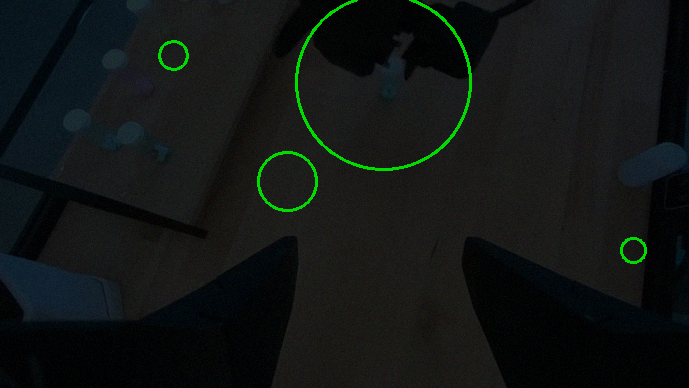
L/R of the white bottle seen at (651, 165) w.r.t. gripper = right
